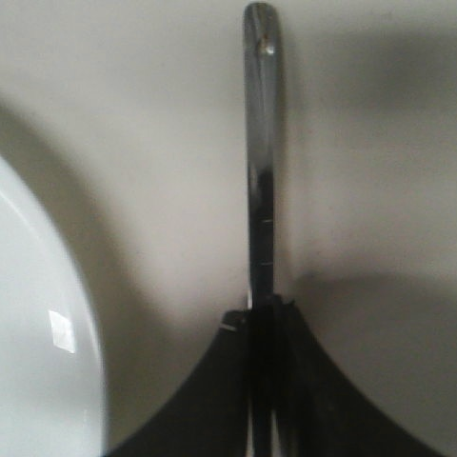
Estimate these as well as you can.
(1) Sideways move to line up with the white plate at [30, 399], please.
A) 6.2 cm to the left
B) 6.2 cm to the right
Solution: A
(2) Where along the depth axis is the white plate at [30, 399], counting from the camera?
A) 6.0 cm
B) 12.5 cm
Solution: B
